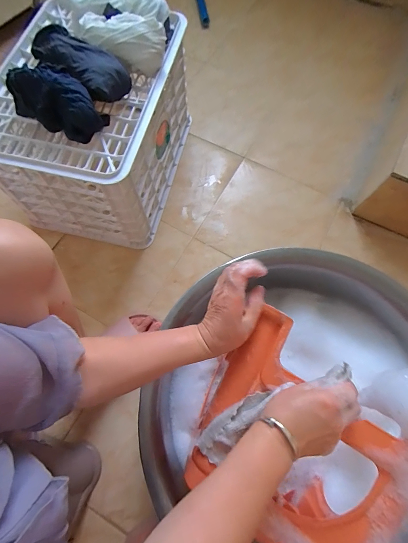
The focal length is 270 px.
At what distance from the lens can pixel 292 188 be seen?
0.772 metres

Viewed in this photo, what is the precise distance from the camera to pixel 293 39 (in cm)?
103.3

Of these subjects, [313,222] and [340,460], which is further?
[313,222]

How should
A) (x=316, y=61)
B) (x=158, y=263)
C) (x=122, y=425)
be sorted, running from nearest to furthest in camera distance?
(x=122, y=425), (x=158, y=263), (x=316, y=61)

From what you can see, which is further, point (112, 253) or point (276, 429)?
point (112, 253)

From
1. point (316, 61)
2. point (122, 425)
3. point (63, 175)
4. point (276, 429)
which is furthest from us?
point (316, 61)

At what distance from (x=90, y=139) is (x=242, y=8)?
0.945m

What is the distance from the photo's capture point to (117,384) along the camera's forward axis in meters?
0.295

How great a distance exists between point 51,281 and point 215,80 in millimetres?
933

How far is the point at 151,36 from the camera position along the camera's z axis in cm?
48.9

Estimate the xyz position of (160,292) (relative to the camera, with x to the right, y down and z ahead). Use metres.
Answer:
(-0.108, 0.051, 0.666)

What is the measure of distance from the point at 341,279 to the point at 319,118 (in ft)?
2.057

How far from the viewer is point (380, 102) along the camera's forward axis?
2.966 feet

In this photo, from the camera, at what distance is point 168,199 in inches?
29.89

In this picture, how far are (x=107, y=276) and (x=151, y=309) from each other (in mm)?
142

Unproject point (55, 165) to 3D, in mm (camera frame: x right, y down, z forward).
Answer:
(-255, -183, 461)

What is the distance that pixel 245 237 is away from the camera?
2.378 feet

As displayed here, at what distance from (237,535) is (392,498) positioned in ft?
0.691

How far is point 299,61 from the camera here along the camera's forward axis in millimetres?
1022

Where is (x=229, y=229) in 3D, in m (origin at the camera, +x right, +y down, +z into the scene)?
(0.067, -0.112, 0.729)

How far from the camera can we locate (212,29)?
97.3 cm

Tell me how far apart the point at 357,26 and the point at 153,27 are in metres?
0.989

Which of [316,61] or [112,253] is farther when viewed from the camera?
[316,61]
